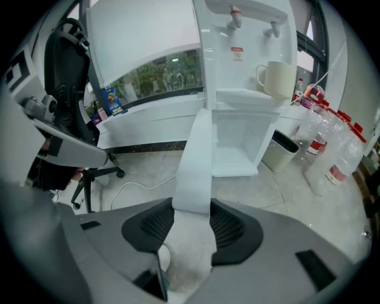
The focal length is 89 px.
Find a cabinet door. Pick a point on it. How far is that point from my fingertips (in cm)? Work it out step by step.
Where the fingertips would meet: at (185, 195), depth ~ 10.7 cm
Cabinet door: at (196, 160), depth ~ 12.6 cm
Ahead = object depth - fingertip depth = 12.6 - 10.7 = 1.9 cm
Right of the fingertips ~ 1.4 cm
Down from the fingertips ~ -4.4 cm
Straight-line distance = sqrt(ahead**2 + right**2 + down**2) = sqrt(1.9**2 + 1.4**2 + (-4.4)**2) = 5.0 cm
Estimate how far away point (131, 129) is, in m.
0.671
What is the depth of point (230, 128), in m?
0.509
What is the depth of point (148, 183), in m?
0.570
